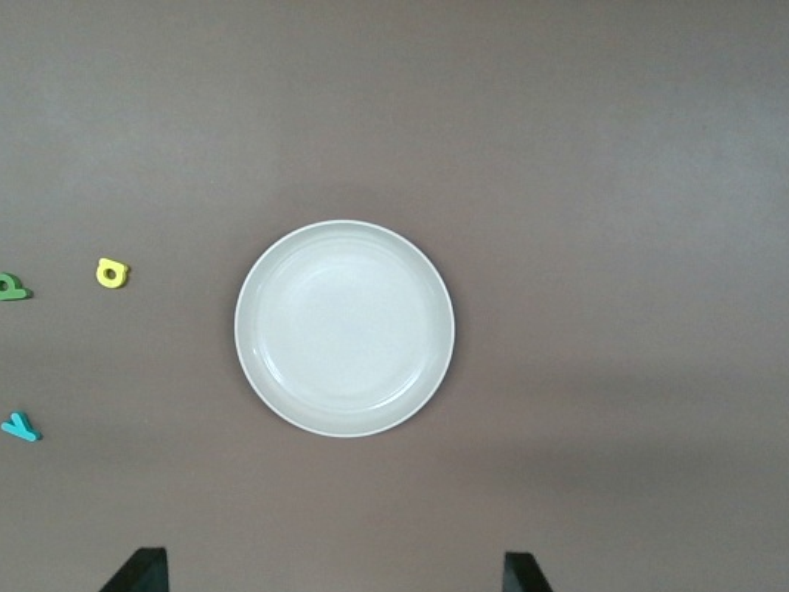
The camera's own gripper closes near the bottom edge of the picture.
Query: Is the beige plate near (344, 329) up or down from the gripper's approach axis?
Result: up
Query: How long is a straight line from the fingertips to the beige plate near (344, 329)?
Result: 38.2 cm
